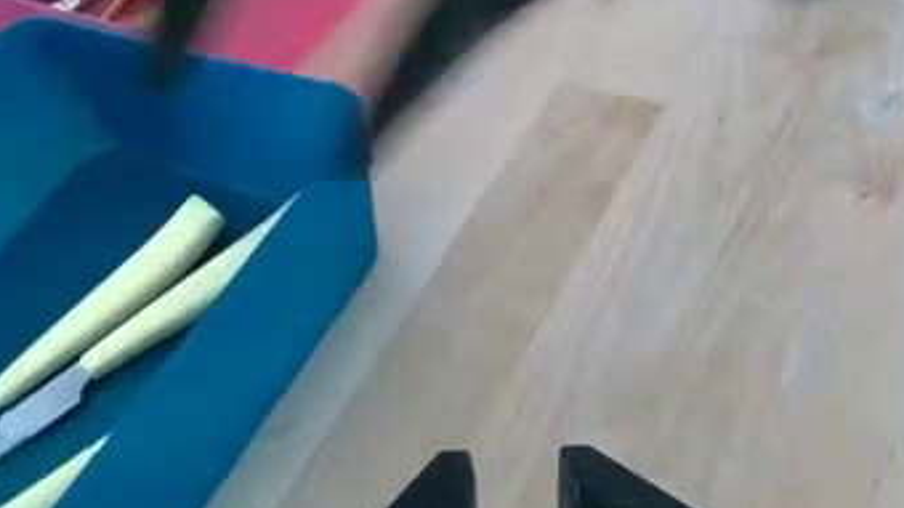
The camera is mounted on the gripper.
The arm's lateral step to align the jaws with the cream-handled knife at pixel (x=174, y=248) is 0.110 m to the left.
The photo places the cream-handled knife at pixel (x=174, y=248) at a depth of 0.338 m.
